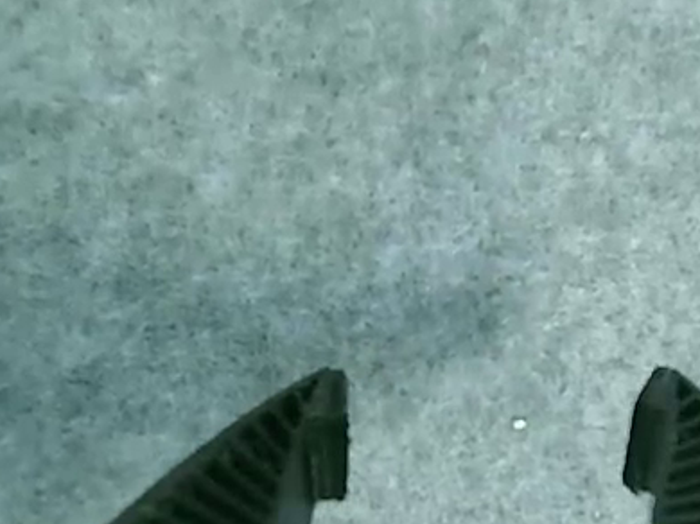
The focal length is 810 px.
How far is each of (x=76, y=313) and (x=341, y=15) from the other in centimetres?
7.2

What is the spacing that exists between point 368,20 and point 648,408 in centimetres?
8.4

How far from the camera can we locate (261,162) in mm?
148

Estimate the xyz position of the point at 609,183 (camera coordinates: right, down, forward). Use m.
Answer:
(0.049, -0.015, 0.149)

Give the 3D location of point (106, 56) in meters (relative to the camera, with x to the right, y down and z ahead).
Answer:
(-0.043, -0.037, 0.148)

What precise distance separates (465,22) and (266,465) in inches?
3.45

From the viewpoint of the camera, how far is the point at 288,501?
0.104m

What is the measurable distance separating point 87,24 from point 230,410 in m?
0.074

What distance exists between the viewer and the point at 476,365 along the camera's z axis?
0.495 ft

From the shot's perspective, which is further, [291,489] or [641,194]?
[641,194]

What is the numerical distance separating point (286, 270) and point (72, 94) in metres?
0.049

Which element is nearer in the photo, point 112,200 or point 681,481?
point 681,481

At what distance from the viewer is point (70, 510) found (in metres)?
0.152

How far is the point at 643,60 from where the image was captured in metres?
0.148

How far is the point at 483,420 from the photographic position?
0.497 feet

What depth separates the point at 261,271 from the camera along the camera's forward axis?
150 mm

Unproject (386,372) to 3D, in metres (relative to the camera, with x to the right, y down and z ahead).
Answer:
(0.007, 0.021, 0.151)

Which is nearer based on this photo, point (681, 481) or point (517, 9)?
point (681, 481)

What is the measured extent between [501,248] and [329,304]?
0.111ft

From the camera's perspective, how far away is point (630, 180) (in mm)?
149

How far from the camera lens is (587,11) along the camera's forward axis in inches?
5.80
